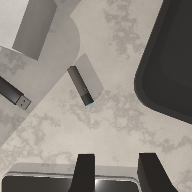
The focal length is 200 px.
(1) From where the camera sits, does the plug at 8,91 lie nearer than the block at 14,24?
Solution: No
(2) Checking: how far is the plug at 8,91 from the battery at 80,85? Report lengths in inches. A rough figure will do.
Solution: ~3 inches
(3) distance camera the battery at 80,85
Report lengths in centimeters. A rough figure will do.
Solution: ~20 centimeters
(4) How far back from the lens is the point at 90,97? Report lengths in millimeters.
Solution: ~206 millimeters
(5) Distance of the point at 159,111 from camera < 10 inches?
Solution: Yes
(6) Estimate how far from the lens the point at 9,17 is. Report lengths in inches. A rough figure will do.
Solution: ~7 inches
